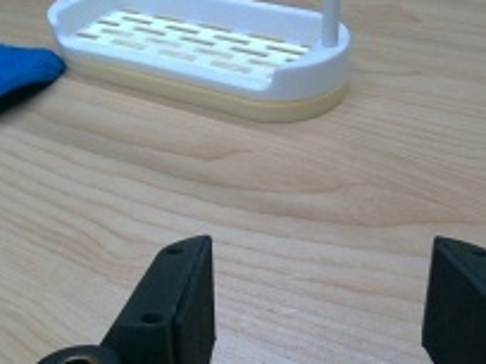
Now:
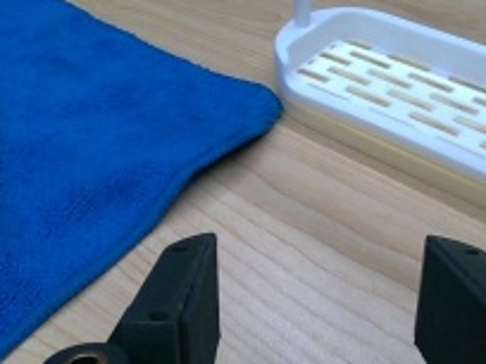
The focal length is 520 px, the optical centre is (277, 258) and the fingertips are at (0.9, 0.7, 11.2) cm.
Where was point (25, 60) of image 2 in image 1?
out of view
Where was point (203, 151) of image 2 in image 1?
out of view
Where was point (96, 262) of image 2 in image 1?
out of view
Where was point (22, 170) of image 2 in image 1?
out of view
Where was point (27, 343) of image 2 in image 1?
out of view
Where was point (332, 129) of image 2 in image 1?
[101, 73]
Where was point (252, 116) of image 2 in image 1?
[29, 68]
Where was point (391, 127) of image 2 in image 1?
[139, 59]
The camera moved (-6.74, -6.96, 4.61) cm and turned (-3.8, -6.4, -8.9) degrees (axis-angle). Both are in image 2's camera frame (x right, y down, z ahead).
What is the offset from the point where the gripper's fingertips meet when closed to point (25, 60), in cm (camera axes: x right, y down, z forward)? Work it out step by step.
Same point in image 1: out of view, so can't triangulate
Estimated depth: about 26.6 cm
Right of the camera: about -13.1 cm
Down from the camera: about -10.3 cm
From the fingertips = (right, down, depth) - fingertips = (-13.1, -10.3, 26.6) - (0.9, 0.7, 11.2) = (-14.0, -11.0, 15.4) cm
Between the fingers? no
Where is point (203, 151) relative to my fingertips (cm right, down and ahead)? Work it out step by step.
Same point in image 1: out of view, so can't triangulate
Estimated depth: about 20.5 cm
Right of the camera = (x - centre x) * depth / focal length = (203 - 277) * 20.5 / 520 = -2.9 cm
Down from the camera = (y - centre y) * depth / focal length = (151 - 258) * 20.5 / 520 = -4.2 cm
From the fingertips = (right, down, depth) - fingertips = (-2.9, -4.2, 20.5) - (0.9, 0.7, 11.2) = (-3.8, -4.9, 9.3) cm
Between the fingers? no
